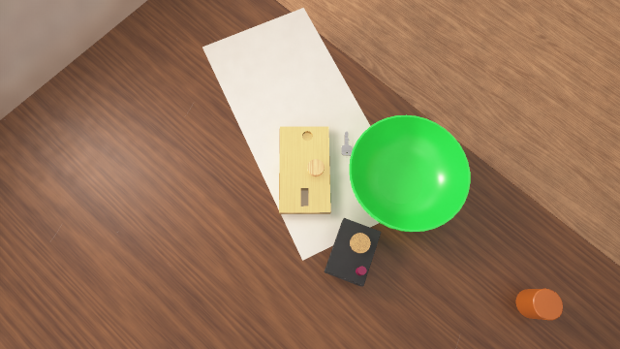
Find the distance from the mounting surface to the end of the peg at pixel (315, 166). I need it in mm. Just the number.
10

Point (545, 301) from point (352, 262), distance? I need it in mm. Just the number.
294

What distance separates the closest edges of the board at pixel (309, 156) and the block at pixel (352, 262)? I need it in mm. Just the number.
23

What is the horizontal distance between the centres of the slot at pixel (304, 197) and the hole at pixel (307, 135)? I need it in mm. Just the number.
110

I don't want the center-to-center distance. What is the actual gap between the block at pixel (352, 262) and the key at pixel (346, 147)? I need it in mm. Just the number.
118

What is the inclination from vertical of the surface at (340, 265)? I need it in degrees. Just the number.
90

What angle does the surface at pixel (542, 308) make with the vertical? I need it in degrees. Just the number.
89

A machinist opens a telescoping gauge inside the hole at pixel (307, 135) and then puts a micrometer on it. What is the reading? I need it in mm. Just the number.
19

